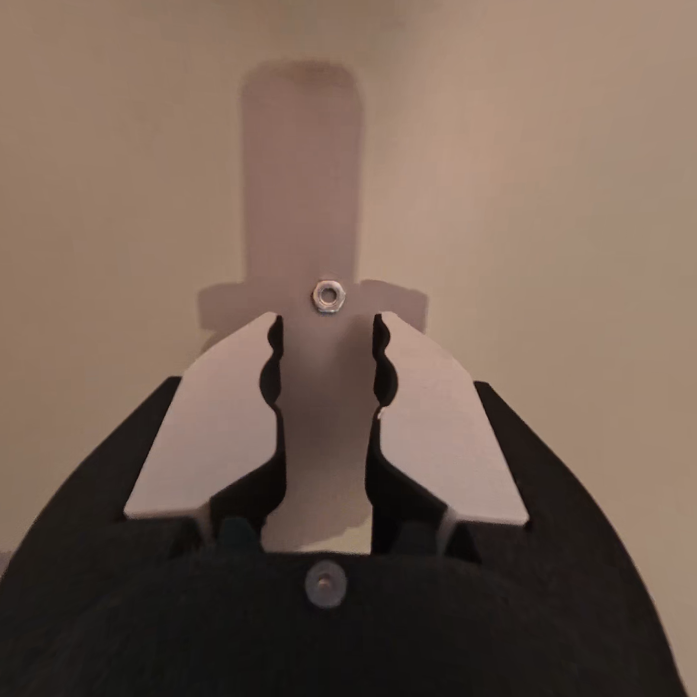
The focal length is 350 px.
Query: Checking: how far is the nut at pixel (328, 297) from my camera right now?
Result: ~6.2in
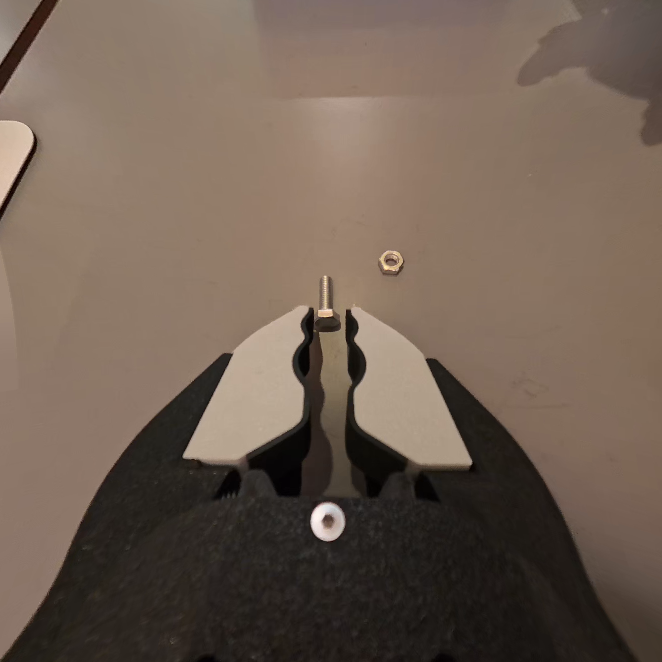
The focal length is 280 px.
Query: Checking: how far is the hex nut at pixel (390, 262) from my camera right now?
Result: ~6.8in
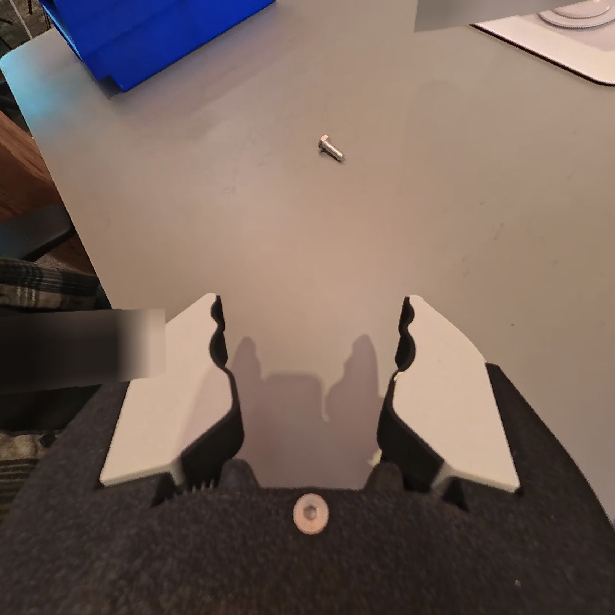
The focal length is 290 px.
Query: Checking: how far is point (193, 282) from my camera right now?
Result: ~11.0in
